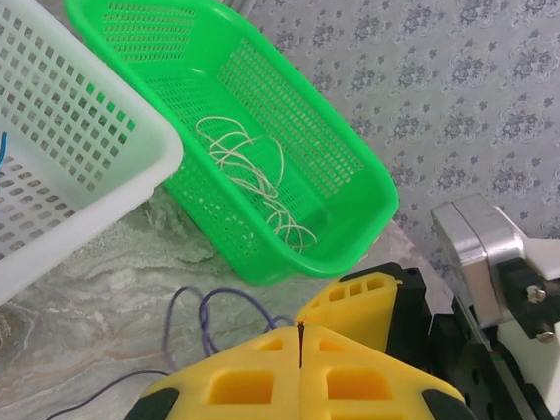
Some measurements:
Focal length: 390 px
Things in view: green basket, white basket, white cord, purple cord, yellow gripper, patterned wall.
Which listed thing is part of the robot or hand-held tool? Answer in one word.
Gripper

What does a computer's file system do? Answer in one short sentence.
It organizes how files are stored and found on a drive.

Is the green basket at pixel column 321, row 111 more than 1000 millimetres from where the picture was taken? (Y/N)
N.

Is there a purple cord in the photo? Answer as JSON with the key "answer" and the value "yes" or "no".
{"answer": "yes"}

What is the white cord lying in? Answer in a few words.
The green basket

